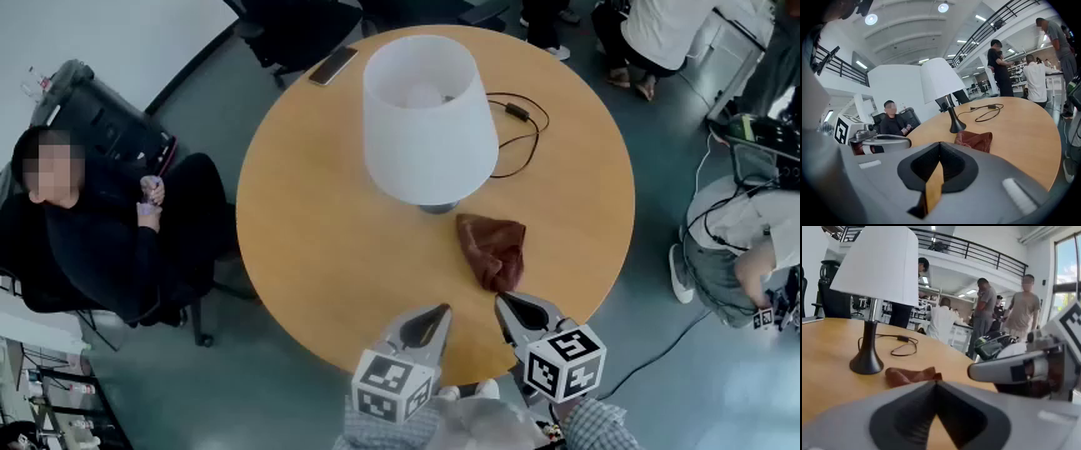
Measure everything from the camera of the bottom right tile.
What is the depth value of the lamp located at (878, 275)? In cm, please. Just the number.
16.6
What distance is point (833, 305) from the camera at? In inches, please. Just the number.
28.0
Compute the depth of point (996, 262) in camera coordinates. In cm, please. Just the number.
337.3
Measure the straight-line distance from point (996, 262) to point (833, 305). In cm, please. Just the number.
455.6
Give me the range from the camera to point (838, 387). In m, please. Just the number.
0.188
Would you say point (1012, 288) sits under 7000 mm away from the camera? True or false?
True.
